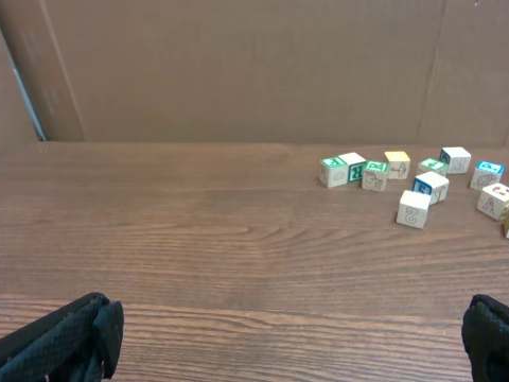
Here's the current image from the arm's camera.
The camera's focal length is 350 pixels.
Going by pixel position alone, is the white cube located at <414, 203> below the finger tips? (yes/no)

No.

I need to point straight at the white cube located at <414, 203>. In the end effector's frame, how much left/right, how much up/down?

150 mm to the right; 108 mm down.

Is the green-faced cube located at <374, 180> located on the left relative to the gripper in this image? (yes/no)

No.

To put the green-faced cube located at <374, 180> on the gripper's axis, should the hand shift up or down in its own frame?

Down.

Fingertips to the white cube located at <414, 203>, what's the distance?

326 mm.

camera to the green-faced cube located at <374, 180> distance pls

462 mm.

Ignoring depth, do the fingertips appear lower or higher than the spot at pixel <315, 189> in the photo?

Lower.

